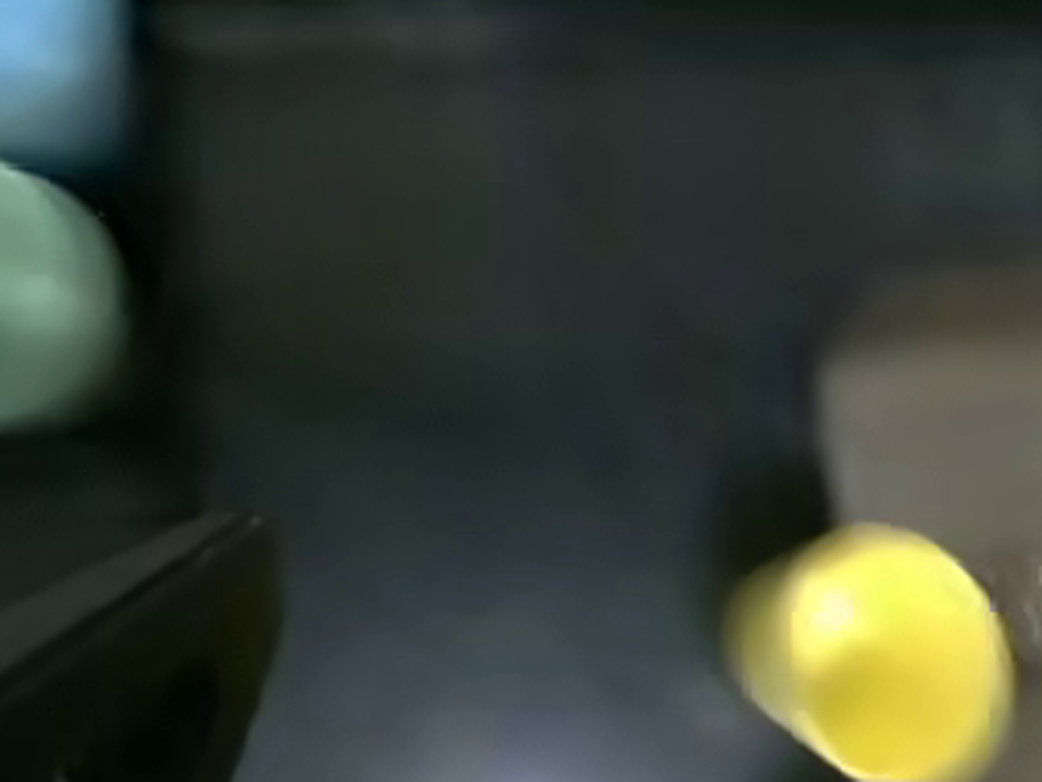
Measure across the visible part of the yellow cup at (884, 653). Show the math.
Real size ~ 7.5 cm
Opposite edges: (804, 747), (961, 564)
Apparent size = sqrt((961 - 804)**2 + (747 - 564)**2) = 241 px
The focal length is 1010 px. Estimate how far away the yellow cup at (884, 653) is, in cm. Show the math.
Depth = focal length * real size / apparent size = 1010 * 7.5 / 241 = 31.4 cm
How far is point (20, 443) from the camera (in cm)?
31.7
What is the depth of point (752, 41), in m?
0.451
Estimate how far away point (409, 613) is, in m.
0.343
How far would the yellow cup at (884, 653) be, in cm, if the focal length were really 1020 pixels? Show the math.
Depth = focal length * real size / apparent size = 1020 * 7.5 / 241 = 31.7 cm
